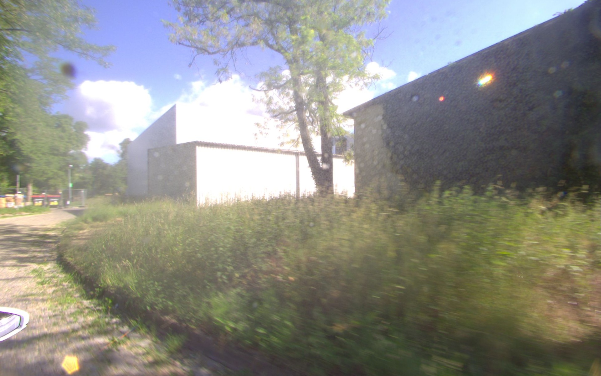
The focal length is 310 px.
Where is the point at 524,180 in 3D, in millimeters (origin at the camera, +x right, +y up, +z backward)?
(5770, 328, -7921)

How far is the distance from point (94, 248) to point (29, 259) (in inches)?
76.9

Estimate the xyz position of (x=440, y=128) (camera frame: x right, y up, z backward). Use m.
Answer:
(4.52, 2.03, -9.98)

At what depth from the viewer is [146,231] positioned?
657 cm

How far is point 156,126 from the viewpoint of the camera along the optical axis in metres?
57.3

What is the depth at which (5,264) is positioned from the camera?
6850mm

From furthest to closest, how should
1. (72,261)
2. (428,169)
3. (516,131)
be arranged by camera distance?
(428,169)
(516,131)
(72,261)

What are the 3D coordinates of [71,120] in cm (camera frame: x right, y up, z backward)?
(-5213, 1594, -6976)

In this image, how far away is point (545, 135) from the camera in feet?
25.4

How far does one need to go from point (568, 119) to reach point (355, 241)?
22.2ft

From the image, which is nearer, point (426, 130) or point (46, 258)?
point (46, 258)

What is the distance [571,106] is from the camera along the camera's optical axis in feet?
23.6

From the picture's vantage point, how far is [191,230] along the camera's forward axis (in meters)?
5.25

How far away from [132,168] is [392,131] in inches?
3280

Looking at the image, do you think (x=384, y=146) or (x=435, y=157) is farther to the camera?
(x=384, y=146)

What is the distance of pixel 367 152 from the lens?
12339mm

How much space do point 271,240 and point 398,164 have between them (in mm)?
7891

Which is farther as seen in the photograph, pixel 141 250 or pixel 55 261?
pixel 55 261

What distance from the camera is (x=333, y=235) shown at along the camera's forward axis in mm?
3687

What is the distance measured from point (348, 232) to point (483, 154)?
22.3 ft

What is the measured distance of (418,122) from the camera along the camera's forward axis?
10.3 metres

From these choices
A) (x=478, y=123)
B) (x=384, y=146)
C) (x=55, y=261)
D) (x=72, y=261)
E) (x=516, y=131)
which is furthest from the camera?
(x=384, y=146)

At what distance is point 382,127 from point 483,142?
3838mm
